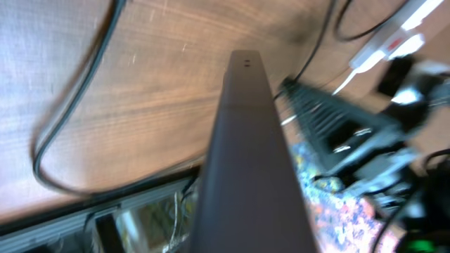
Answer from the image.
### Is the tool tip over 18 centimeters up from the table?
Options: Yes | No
No

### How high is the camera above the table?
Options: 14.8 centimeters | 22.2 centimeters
14.8 centimeters

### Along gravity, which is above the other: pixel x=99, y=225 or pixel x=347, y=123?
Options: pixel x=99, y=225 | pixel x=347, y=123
pixel x=347, y=123

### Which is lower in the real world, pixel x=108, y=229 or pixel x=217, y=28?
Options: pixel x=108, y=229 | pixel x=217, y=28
pixel x=217, y=28

